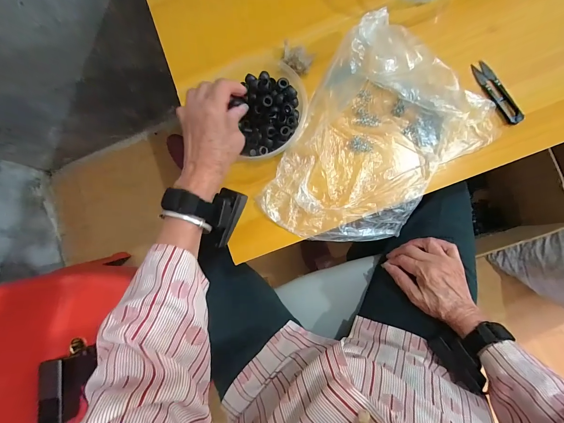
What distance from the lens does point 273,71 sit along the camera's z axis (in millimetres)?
413

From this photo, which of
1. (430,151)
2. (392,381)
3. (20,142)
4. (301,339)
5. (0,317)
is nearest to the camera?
(392,381)

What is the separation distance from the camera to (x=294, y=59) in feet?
1.289

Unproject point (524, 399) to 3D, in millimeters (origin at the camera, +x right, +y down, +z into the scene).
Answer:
(264, 204, 289)

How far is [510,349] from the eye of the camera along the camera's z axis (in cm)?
32.0

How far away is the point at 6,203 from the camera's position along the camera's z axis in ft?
2.850

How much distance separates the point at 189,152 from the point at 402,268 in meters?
0.347

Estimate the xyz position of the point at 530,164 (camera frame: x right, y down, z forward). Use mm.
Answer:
(603, -113, 645)

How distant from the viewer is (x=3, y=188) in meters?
0.871

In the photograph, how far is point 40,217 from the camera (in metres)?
0.954

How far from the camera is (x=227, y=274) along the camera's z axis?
472 millimetres

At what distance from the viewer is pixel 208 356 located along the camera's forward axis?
0.925 feet

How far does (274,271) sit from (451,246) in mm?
574

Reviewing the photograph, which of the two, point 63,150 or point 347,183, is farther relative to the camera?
point 63,150

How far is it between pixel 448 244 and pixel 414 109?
0.210 m

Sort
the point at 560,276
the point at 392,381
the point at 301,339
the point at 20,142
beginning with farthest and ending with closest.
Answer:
1. the point at 20,142
2. the point at 560,276
3. the point at 301,339
4. the point at 392,381

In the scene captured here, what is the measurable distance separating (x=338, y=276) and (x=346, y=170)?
0.214 m

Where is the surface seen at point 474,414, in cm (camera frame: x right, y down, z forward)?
(21.3, 22.5, 29.3)

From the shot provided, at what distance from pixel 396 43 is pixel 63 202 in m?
1.210

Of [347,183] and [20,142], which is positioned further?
[20,142]

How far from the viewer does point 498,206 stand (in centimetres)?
74.0

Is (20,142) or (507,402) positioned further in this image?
(20,142)

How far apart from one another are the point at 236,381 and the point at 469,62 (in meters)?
0.583
